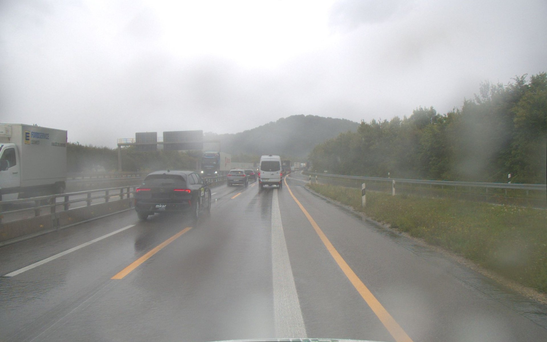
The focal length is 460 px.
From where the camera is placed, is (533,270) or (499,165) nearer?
(533,270)

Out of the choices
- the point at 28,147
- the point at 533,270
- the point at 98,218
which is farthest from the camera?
the point at 28,147

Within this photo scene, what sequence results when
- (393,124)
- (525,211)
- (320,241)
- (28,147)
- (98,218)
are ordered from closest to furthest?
(320,241)
(98,218)
(525,211)
(28,147)
(393,124)

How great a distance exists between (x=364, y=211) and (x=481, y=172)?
2768 cm

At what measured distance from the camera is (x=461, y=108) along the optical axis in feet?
132

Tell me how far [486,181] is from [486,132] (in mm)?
3822

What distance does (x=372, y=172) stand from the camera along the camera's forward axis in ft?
212

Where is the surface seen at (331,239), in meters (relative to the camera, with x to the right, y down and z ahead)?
(1.18, 1.51, 10.21)

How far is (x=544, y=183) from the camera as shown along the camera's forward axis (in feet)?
98.7

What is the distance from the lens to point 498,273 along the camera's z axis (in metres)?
7.03

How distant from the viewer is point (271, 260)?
7.58 metres

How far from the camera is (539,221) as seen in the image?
44.2ft

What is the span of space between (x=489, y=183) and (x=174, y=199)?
25.3 metres

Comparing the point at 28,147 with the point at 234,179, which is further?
the point at 234,179

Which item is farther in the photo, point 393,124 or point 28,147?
point 393,124

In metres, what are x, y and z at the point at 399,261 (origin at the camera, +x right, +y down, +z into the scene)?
(2.04, 1.49, 7.71)

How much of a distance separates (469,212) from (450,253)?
8682mm

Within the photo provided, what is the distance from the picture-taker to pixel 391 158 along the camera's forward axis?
5799cm

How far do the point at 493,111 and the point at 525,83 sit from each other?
10.5 ft

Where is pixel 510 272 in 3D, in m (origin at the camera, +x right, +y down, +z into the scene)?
(3.51, 1.50, 6.94)

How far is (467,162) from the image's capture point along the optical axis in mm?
39293

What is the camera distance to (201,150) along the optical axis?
505 inches

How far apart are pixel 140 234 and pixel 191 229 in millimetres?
1642
